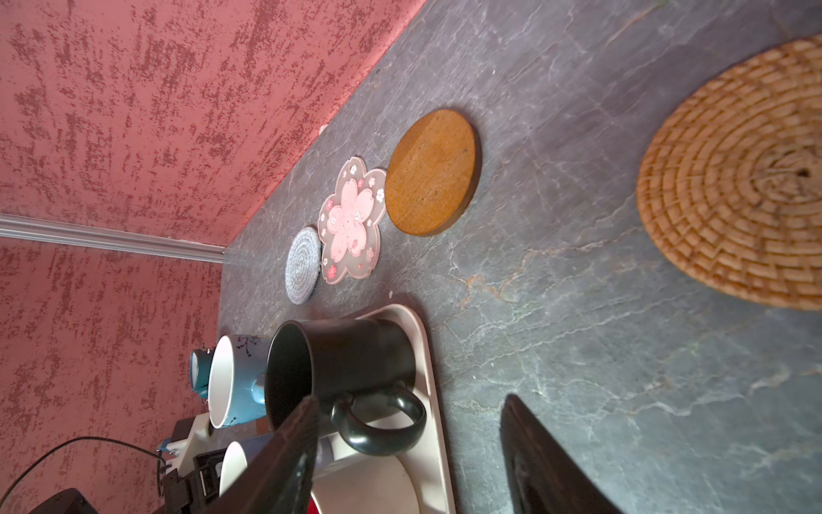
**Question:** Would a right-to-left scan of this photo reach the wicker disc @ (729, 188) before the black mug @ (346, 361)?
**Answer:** yes

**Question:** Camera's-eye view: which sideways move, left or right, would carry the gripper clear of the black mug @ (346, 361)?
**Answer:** right

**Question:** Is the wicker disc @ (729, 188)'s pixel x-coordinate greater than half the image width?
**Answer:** yes

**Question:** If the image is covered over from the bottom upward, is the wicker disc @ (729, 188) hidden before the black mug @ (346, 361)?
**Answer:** no

